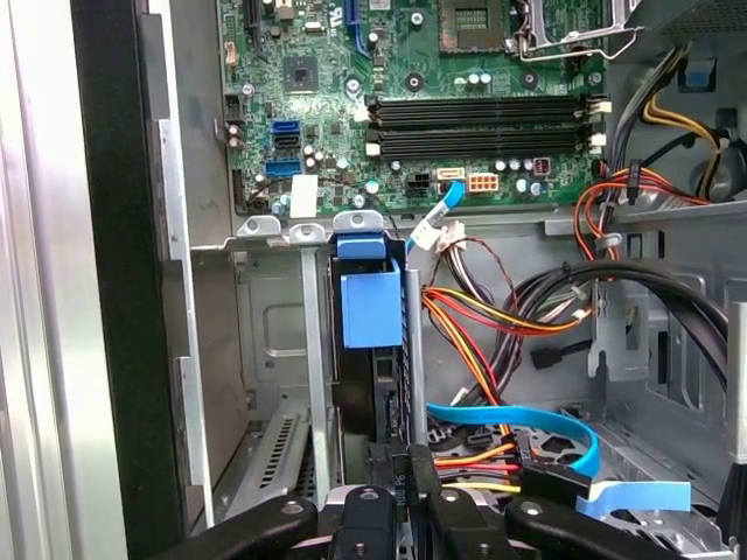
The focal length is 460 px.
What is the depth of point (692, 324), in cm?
21.5
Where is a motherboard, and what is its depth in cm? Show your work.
Location: (379, 99)
Edge pixels: (225, 108), (598, 108)
Size in the image = 598 − 225 = 373 px
Real size ≈ 23.1 cm
Distance = focal length × real size ÷ size in the image = 460 × 23.1 ÷ 373 = 28.5 cm
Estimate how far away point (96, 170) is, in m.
0.139
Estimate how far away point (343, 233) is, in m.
0.163
